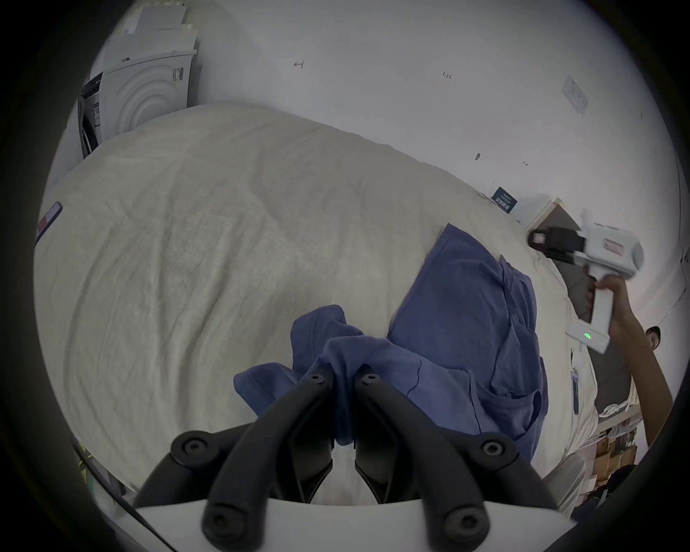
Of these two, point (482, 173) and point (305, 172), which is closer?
point (305, 172)

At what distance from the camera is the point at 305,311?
0.697 ft

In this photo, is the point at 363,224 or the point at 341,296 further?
the point at 363,224

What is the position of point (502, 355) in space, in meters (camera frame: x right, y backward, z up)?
(0.268, -0.264, -0.136)

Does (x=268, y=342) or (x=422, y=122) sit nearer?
(x=268, y=342)

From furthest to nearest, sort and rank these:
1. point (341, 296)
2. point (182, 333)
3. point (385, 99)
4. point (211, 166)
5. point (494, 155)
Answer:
point (494, 155), point (385, 99), point (211, 166), point (341, 296), point (182, 333)

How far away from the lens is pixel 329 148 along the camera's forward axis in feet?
1.691

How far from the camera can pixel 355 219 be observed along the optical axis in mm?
332

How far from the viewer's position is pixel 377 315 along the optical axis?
240 millimetres

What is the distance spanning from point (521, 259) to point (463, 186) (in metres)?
0.449

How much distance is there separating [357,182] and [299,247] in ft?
0.819

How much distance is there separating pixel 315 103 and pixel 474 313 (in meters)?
1.060

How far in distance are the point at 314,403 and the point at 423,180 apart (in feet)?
2.327

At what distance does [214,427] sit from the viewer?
11.7 cm

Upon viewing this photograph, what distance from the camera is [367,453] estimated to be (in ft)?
0.229

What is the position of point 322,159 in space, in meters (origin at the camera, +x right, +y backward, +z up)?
(-0.056, -0.448, 0.291)

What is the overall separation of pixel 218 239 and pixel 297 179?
7.88 inches

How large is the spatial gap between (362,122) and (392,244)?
2.694ft

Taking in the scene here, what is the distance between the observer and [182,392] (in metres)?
0.121

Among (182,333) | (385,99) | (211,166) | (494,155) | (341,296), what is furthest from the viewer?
(494,155)

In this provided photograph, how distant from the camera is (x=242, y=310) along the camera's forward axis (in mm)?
189

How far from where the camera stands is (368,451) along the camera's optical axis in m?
0.069

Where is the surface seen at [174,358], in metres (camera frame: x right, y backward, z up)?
(-0.158, -0.135, -0.076)
